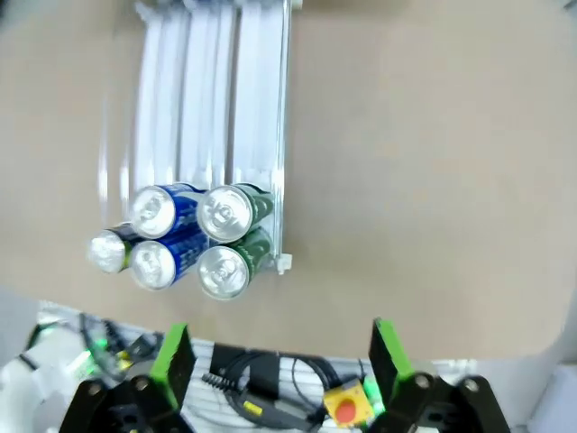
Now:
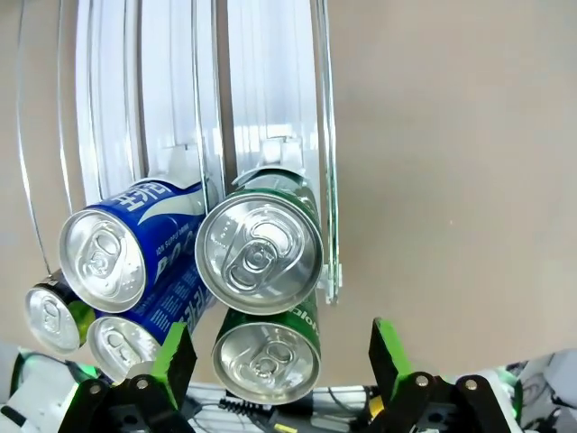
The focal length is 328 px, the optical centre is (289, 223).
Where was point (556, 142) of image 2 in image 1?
[459, 182]
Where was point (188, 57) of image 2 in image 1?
[210, 117]
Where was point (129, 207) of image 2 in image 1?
[170, 189]
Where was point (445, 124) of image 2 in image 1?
[365, 168]
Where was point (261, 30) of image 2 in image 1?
[253, 105]
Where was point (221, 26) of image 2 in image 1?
[231, 100]
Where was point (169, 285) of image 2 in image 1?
[182, 238]
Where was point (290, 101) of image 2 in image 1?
[266, 150]
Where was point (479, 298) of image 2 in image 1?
[393, 294]
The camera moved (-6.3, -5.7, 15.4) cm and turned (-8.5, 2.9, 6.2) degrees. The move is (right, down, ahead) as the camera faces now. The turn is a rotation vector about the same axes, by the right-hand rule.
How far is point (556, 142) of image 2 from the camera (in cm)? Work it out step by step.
In image 1: (459, 182)
Lens distortion: too large to triangulate
Estimated depth: about 23.4 cm
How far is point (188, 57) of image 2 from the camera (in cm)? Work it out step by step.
In image 1: (210, 117)
Lens distortion: too large to triangulate
Estimated depth: about 22.8 cm
